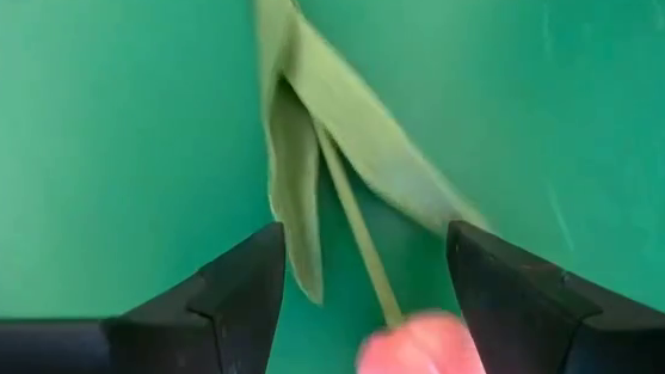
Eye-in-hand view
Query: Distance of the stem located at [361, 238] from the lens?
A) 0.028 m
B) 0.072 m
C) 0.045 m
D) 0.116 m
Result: D
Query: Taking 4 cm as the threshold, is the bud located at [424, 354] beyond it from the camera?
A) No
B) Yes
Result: B
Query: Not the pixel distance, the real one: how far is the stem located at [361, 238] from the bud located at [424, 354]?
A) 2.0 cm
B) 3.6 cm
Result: B
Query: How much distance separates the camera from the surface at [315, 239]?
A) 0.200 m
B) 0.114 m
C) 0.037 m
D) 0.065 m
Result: B
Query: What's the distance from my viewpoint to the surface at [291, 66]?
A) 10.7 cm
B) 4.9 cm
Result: A
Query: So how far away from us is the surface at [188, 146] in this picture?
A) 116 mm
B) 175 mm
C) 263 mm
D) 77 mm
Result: A
